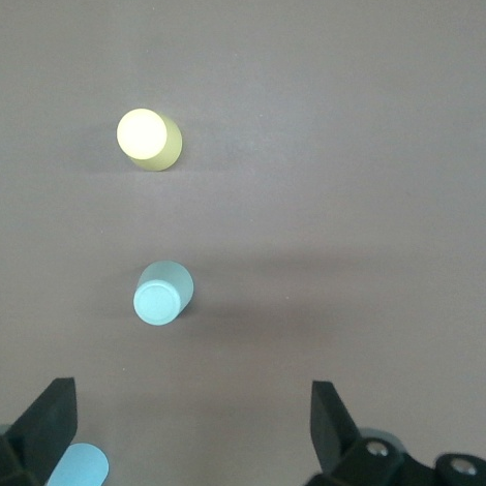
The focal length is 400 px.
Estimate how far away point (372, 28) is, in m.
0.510
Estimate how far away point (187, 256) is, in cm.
55.3
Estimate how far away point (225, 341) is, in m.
0.568
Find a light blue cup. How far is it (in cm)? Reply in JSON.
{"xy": [164, 289], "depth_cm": 47.2}
